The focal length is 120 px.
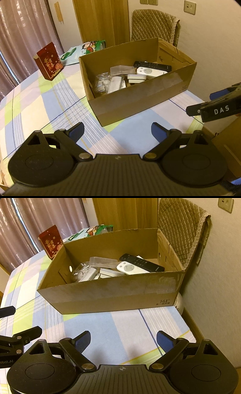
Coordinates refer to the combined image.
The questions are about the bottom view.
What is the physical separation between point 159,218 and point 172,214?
135mm

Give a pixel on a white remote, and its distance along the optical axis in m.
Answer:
[130, 268], 0.339 m

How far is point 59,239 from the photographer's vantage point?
1.647 feet

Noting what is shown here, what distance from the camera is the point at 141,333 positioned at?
26.6 centimetres

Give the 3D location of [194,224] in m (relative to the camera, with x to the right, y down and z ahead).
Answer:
(0.380, -0.384, 0.449)

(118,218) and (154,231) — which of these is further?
(118,218)

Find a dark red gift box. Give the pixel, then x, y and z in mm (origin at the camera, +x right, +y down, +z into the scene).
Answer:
[51,241], at (-341, -276, 475)

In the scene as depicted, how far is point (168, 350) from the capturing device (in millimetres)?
98

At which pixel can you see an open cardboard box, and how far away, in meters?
[107, 296], 0.256 meters

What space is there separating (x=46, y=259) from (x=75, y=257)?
0.314 meters

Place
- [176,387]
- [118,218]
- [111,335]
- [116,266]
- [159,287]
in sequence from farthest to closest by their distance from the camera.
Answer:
[118,218], [116,266], [111,335], [159,287], [176,387]

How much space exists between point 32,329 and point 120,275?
25.1cm

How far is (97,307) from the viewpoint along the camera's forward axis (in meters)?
0.291

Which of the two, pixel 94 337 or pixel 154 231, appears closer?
pixel 94 337

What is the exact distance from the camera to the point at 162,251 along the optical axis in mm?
315

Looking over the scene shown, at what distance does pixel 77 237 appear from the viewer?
0.554 m

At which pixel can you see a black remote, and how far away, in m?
(142, 262), 0.348 m

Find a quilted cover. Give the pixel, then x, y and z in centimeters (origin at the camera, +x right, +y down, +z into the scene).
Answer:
[181, 230], at (35.9, -39.7, 56.3)

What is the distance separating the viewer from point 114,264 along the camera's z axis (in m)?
0.366

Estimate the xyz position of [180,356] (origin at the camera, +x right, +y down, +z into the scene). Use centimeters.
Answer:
(4.0, 3.9, 6.4)

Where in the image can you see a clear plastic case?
[102, 261]

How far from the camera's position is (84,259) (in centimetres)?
40.2

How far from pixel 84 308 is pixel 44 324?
16.6 centimetres
